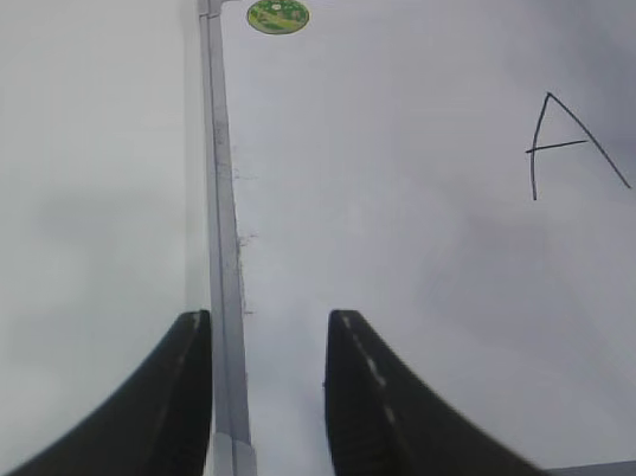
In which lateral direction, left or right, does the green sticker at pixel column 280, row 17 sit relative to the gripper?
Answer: Right.
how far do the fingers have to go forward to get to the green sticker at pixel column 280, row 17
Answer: 0.445 metres.
